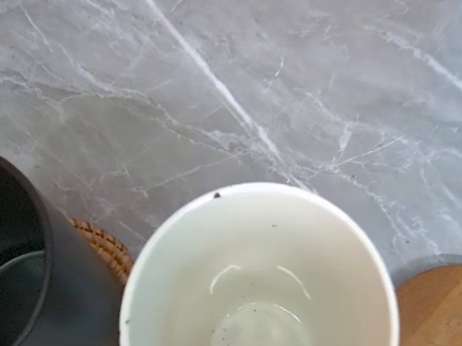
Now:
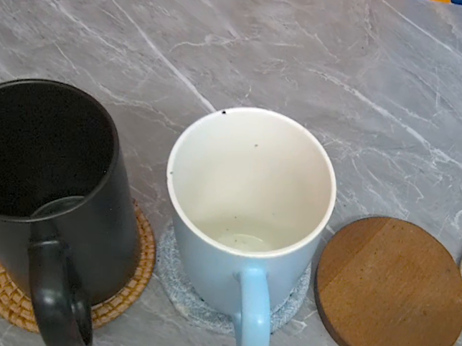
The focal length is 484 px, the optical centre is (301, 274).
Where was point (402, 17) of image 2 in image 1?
out of view
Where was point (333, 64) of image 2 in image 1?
[399, 16]
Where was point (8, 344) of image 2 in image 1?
out of view
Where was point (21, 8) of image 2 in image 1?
out of view
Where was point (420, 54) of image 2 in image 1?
out of view
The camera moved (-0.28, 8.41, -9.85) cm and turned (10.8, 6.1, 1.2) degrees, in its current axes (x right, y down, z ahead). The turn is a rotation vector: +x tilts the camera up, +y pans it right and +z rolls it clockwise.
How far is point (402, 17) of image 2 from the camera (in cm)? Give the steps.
In image 1: out of view, so can't triangulate
Estimated depth ≈ 49.2 cm
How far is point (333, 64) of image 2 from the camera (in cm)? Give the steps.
In image 1: (399, 16)
Lens distortion: small, but non-square pixels can throw off triangulation
Estimated depth ≈ 44.3 cm
